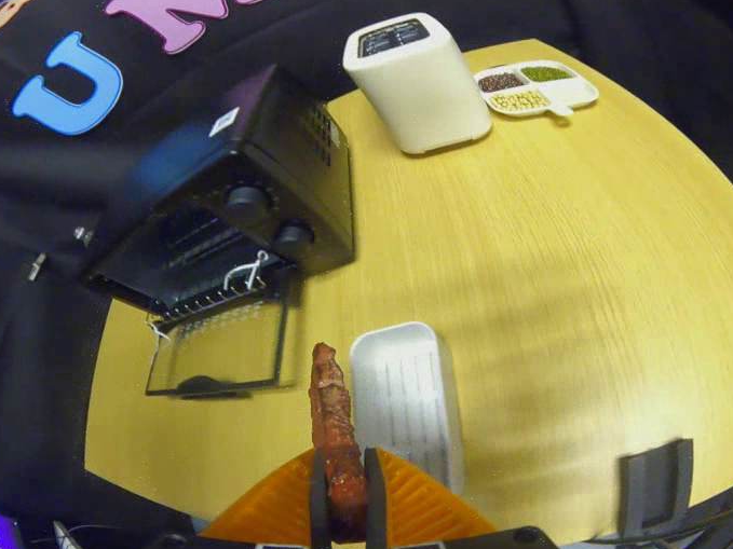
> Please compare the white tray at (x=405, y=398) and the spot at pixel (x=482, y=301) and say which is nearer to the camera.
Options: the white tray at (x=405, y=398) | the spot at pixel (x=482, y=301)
the white tray at (x=405, y=398)
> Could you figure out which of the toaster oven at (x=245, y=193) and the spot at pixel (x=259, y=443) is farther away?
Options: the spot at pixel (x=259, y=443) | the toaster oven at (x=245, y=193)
the spot at pixel (x=259, y=443)
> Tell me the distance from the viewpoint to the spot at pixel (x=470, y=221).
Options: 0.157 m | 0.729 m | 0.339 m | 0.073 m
0.339 m
